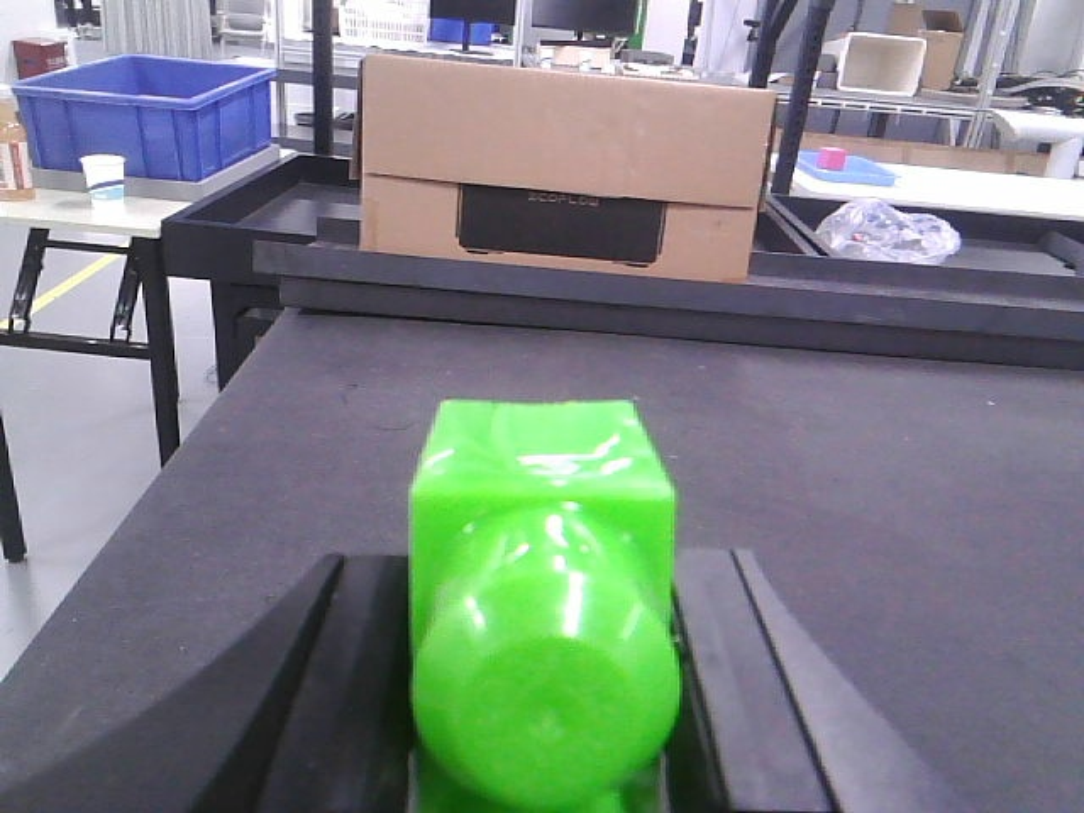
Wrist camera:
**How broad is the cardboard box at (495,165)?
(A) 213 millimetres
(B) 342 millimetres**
(A) 213 millimetres

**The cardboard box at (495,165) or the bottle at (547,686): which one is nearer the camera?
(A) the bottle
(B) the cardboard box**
(A) the bottle

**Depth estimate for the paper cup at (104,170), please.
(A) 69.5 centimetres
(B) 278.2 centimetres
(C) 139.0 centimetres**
(C) 139.0 centimetres

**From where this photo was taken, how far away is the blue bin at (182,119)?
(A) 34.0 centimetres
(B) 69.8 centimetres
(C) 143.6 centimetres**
(C) 143.6 centimetres

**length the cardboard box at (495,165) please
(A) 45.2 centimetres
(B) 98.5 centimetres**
(A) 45.2 centimetres

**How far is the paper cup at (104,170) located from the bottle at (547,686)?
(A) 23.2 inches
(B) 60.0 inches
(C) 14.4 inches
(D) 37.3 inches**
(B) 60.0 inches

